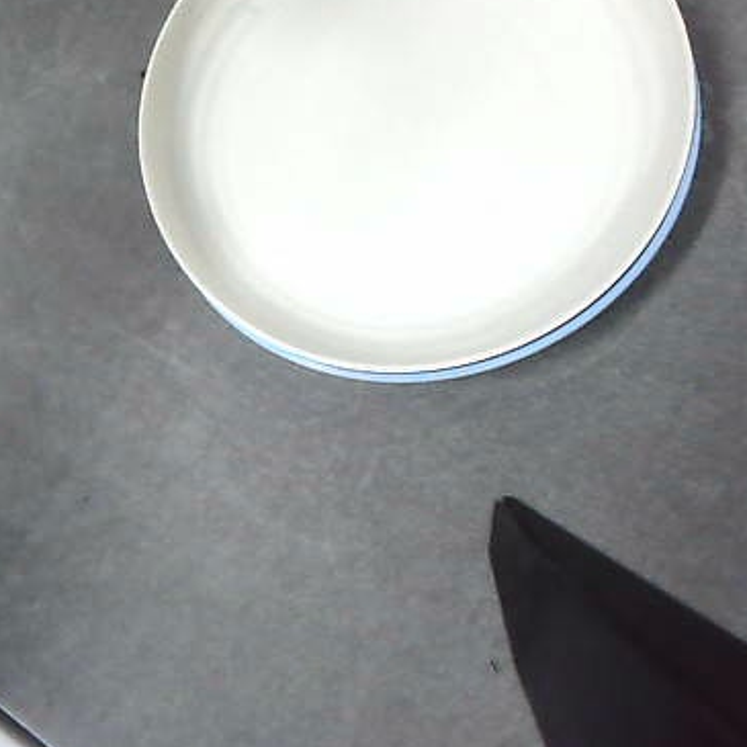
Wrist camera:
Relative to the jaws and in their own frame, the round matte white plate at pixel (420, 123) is 71 mm right, 9 mm up and 263 mm forward.
